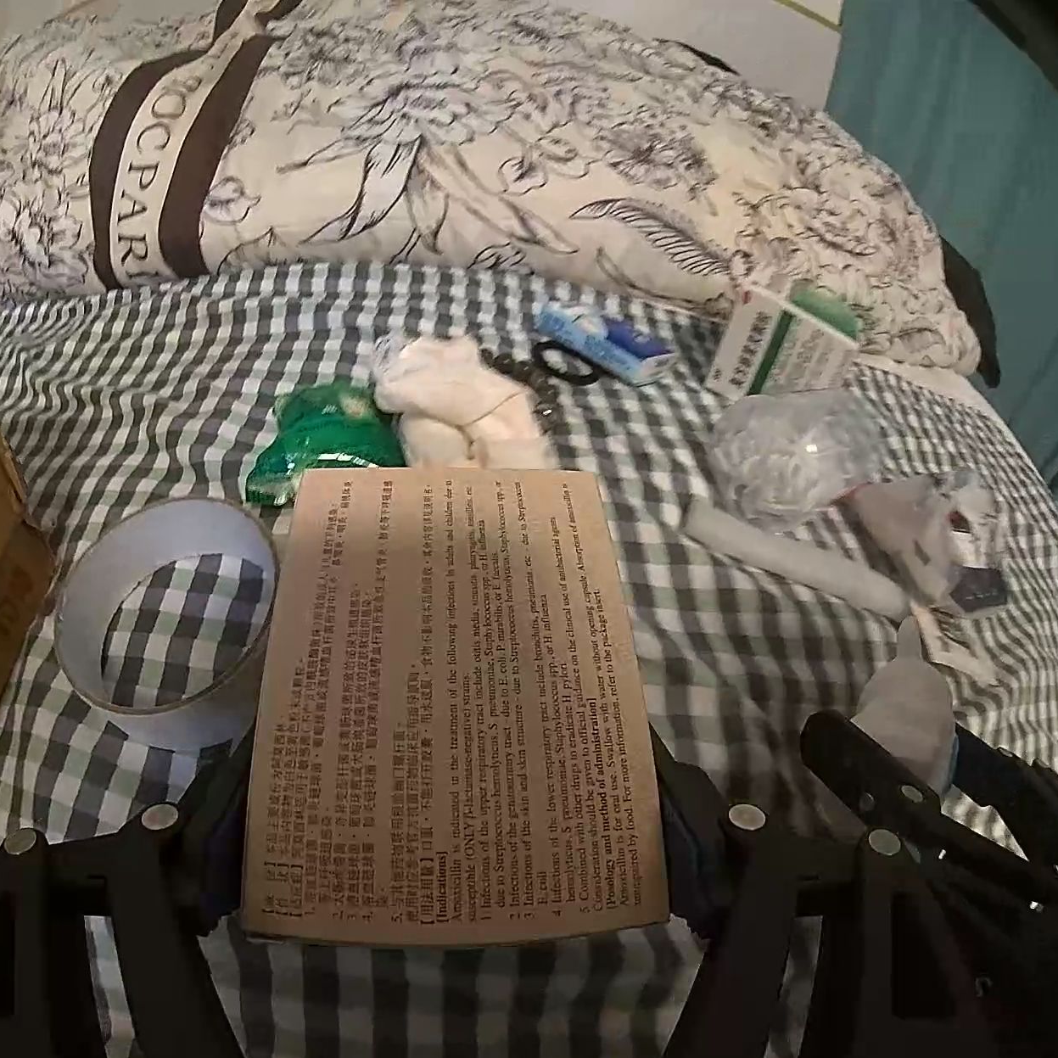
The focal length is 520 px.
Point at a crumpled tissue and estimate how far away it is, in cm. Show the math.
Position in the image: (463, 413)
Edges: (377, 403), (534, 403)
Size in the image = 534 - 377 = 157 px
Physical size: about 6.1 cm
Distance from the camera = focal length * physical size / size in the image = 520 * 6.1 / 157 = 20.2 cm
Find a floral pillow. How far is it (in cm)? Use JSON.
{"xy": [387, 150], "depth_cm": 26.8}
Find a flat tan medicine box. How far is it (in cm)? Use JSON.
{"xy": [455, 702], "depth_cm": 9.1}
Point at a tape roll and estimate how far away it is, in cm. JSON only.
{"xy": [166, 625], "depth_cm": 16.5}
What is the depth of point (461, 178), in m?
0.276
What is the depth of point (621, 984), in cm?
10.8
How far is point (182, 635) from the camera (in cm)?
16.3
